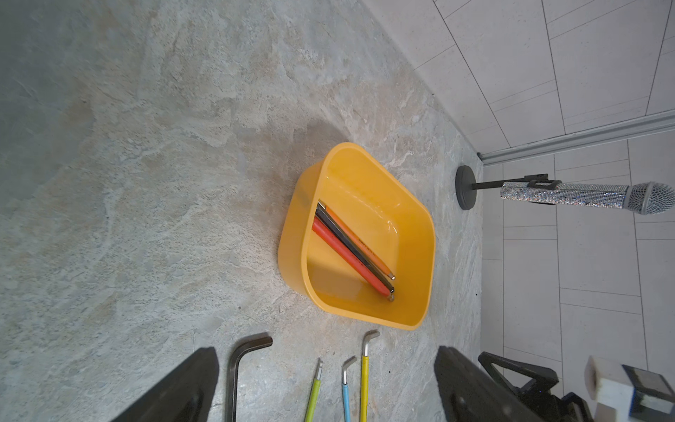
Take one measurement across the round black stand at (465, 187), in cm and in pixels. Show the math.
Actual span ≈ 10.9 cm
Opposite edges: (463, 165), (467, 209)
Span in pixels = √((467 - 463)² + (209 - 165)²) = 44 px
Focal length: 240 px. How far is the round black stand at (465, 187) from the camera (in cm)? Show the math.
Distance = focal length · actual span / span in pixels = 240 · 10.9 / 44 = 59.5 cm
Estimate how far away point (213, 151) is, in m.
0.21
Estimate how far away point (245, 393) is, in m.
0.22
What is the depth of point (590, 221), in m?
0.59
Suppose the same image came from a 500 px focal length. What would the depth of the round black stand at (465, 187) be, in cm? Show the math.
Distance = focal length · actual span / span in pixels = 500 · 10.9 / 44 = 123.9 cm
